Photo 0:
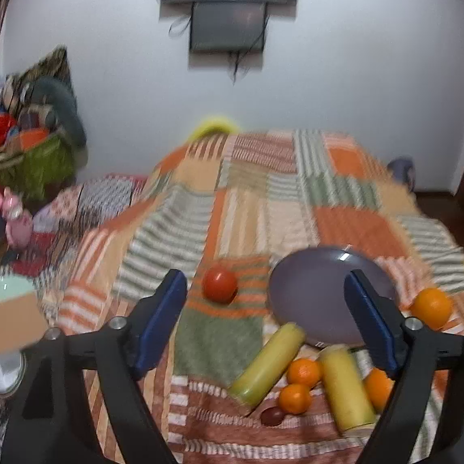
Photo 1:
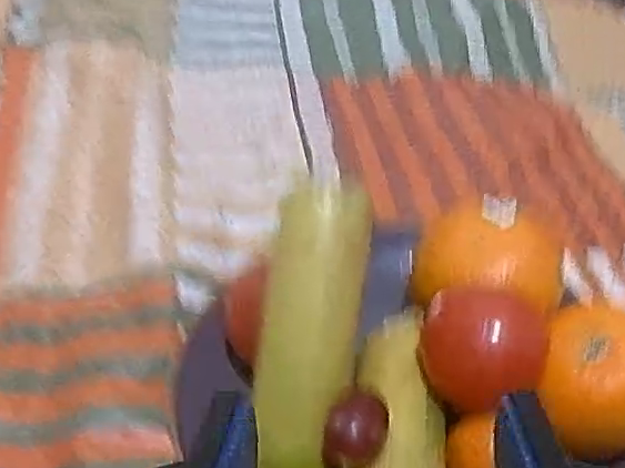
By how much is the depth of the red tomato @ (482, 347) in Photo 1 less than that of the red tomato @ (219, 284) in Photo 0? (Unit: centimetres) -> 8.7
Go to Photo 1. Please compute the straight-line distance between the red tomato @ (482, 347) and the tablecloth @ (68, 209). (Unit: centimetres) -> 21.7
